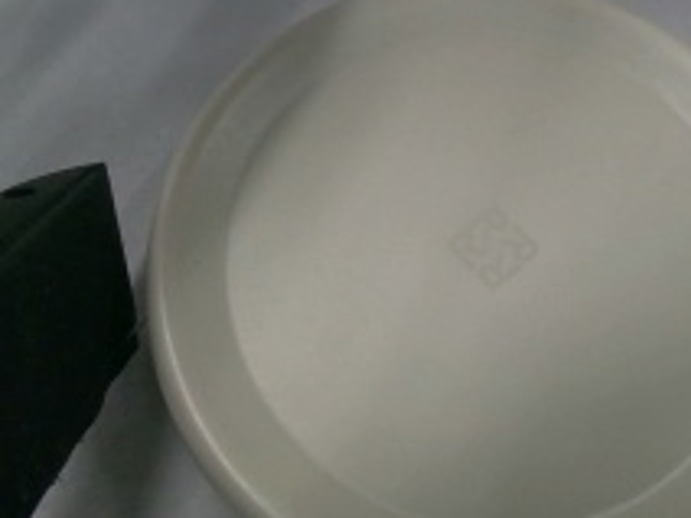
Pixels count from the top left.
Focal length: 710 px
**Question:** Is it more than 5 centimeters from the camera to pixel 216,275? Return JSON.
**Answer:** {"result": true}

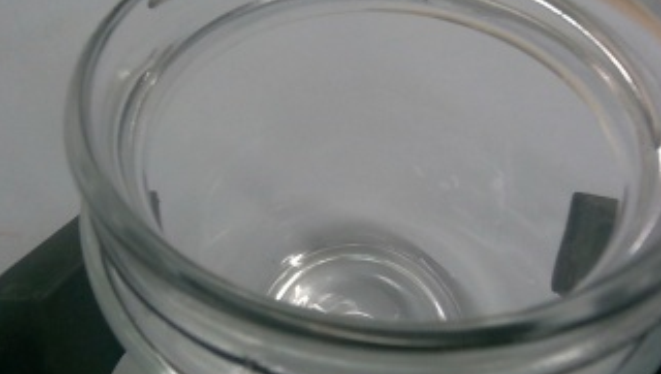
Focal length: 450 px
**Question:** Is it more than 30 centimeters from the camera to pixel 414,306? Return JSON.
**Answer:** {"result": false}

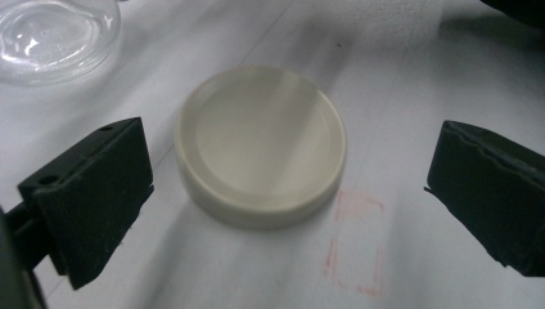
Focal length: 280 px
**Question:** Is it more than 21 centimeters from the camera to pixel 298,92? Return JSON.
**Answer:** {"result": false}

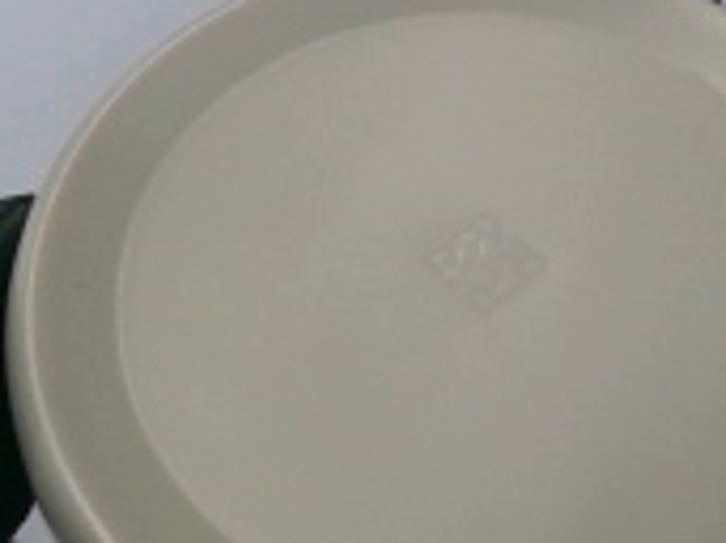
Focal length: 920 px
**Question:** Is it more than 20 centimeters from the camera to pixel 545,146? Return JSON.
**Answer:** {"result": false}

